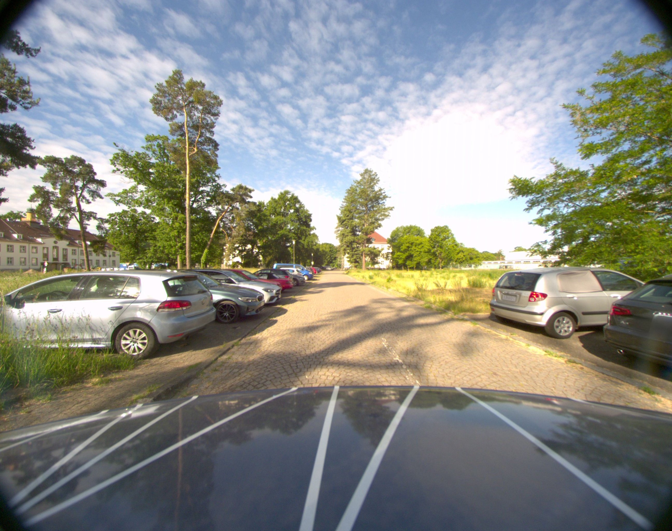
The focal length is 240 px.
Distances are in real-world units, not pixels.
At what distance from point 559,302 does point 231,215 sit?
56342mm

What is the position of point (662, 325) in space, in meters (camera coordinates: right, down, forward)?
(4.12, 0.73, 2.99)

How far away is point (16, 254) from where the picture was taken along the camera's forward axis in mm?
72037

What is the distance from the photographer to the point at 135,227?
62849 millimetres

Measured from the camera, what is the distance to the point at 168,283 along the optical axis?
14.4ft

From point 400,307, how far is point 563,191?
6.91m

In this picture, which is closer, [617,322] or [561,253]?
[617,322]

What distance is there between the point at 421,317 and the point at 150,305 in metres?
6.99

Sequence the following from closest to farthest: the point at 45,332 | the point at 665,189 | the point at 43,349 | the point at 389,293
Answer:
the point at 43,349, the point at 45,332, the point at 665,189, the point at 389,293

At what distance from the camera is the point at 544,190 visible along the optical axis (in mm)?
8452

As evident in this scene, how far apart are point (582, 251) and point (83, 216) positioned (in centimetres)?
6567

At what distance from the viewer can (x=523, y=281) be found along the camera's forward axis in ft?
20.4

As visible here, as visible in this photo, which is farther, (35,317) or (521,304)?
(521,304)

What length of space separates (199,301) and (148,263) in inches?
2966

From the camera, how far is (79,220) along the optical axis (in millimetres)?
42544

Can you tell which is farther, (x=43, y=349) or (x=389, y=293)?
(x=389, y=293)

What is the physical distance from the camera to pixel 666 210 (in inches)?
353

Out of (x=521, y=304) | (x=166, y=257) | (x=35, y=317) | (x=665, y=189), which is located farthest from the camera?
(x=166, y=257)

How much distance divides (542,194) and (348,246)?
206 feet

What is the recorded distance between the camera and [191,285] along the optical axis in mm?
4994

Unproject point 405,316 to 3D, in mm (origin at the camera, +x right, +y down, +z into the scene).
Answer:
(2230, 1577, 7768)

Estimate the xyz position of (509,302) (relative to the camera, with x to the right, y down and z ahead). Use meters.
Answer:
(4.13, 0.82, 5.68)

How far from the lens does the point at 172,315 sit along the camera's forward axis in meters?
4.07
